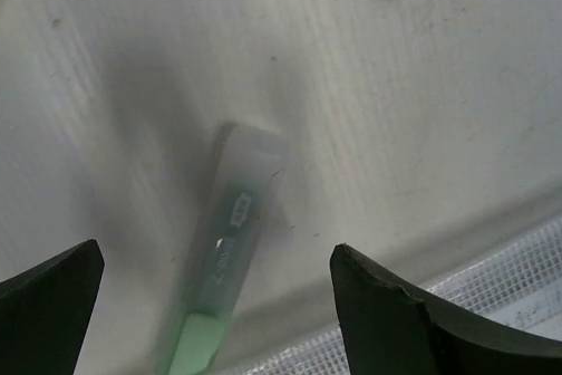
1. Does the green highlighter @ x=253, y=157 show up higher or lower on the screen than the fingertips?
higher
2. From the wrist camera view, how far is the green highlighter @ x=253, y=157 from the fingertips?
37 mm
